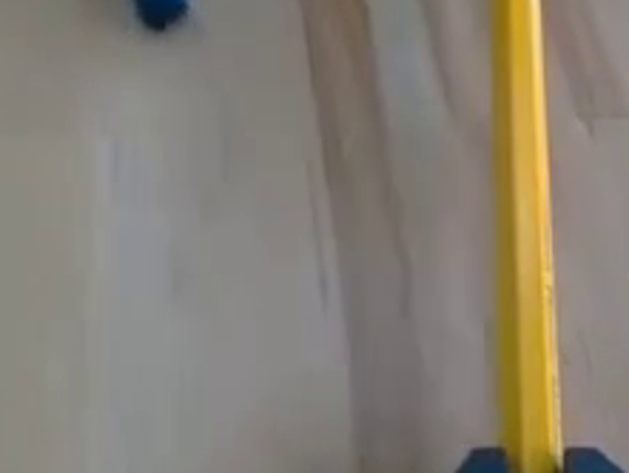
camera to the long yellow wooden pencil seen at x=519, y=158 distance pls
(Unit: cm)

12.6 cm

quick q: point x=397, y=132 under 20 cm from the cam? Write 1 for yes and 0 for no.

1

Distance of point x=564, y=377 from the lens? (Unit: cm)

11.9 cm

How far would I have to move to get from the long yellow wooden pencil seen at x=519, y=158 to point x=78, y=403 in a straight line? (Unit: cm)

6.6 cm

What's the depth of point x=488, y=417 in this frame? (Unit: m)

0.116 m

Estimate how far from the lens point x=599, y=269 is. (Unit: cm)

12.8 cm

